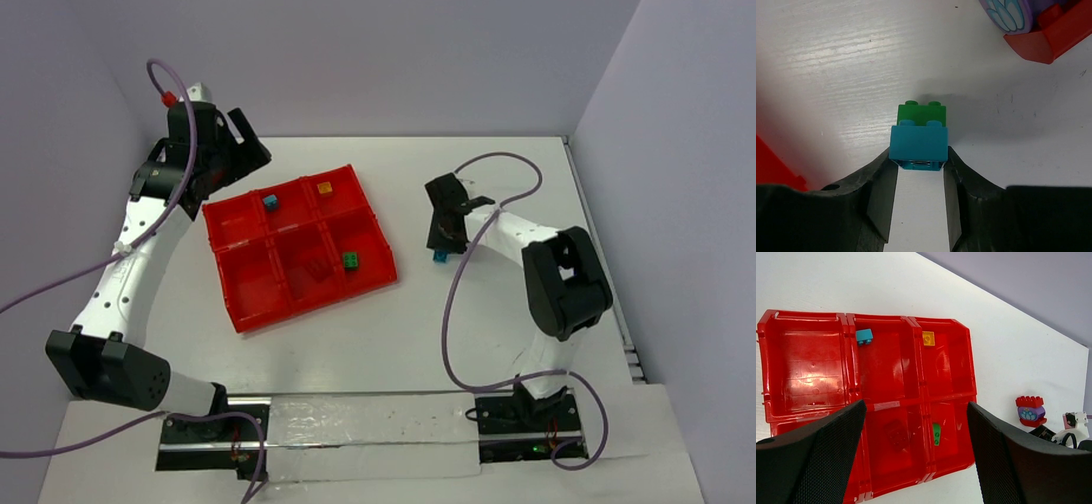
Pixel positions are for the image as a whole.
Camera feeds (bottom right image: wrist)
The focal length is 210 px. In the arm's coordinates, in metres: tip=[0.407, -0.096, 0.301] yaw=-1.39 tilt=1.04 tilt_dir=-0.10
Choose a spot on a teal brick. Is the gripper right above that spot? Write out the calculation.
Teal brick: at (864, 336)
Going straight down, the gripper lands at: (860, 400)
Gap right in the picture ≈ -0.003 m
Gap up in the picture ≈ 0.117 m
Picture right, in the arm's axes = (cos(yaw), sin(yaw)) = (cos(-1.39), sin(-1.39)) = (0.180, -0.984)
Picture up, in the arm's axes = (-sin(yaw), cos(yaw)) = (0.984, 0.180)
Move = gap right × picture right + gap up × picture up = -0.003 × (0.180, -0.984) + 0.117 × (0.984, 0.180) = (0.115, 0.024) m
Target = tip + move = (0.407, -0.096) + (0.115, 0.024) = (0.522, -0.072) m
Distance to move = √(0.115² + 0.024²) = 0.117 m
Lined up (within 0.02 m)? 0.117 ≥ 0.02, so no
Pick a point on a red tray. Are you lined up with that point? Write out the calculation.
Red tray: at (809, 368)
Going straight down, the gripper lands at: (860, 400)
Gap right in the picture ≈ -0.093 m
Gap up in the picture ≈ 0.058 m
Picture right, in the arm's axes = (cos(yaw), sin(yaw)) = (cos(-1.39), sin(-1.39)) = (0.180, -0.984)
Picture up, in the arm's axes = (-sin(yaw), cos(yaw)) = (0.984, 0.180)
Move = gap right × picture right + gap up × picture up = -0.093 × (0.180, -0.984) + 0.058 × (0.984, 0.180) = (0.040, 0.102) m
Target = tip + move = (0.407, -0.096) + (0.040, 0.102) = (0.447, 0.006) m
Distance to move = √(0.040² + 0.102²) = 0.110 m
Lined up (within 0.02 m)? 0.110 ≥ 0.02, so no
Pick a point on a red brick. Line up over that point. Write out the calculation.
Red brick: at (897, 435)
Going straight down, the gripper lands at: (860, 400)
Gap right in the picture ≈ 0.077 m
Gap up in the picture ≈ -0.071 m
Picture right, in the arm's axes = (cos(yaw), sin(yaw)) = (cos(-1.39), sin(-1.39)) = (0.180, -0.984)
Picture up, in the arm's axes = (-sin(yaw), cos(yaw)) = (0.984, 0.180)
Move = gap right × picture right + gap up × picture up = 0.077 × (0.180, -0.984) + (-0.071) × (0.984, 0.180) = (-0.056, -0.089) m
Target = tip + move = (0.407, -0.096) + (-0.056, -0.089) = (0.351, -0.185) m
Distance to move = √((-0.056)² + (-0.089)²) = 0.105 m
Already lined up (within 0.02 m)? 0.105 ≥ 0.02, so no
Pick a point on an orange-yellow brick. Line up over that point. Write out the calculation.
Orange-yellow brick: at (928, 338)
Going straight down, the gripper lands at: (860, 400)
Gap right in the picture ≈ 0.135 m
Gap up in the picture ≈ 0.137 m
Picture right, in the arm's axes = (cos(yaw), sin(yaw)) = (cos(-1.39), sin(-1.39)) = (0.180, -0.984)
Picture up, in the arm's axes = (-sin(yaw), cos(yaw)) = (0.984, 0.180)
Move = gap right × picture right + gap up × picture up = 0.135 × (0.180, -0.984) + 0.137 × (0.984, 0.180) = (0.159, -0.108) m
Target = tip + move = (0.407, -0.096) + (0.159, -0.108) = (0.566, -0.204) m
Distance to move = √(0.159² + (-0.108)²) = 0.192 m
Already lined up (within 0.02 m)? 0.192 ≥ 0.02, so no
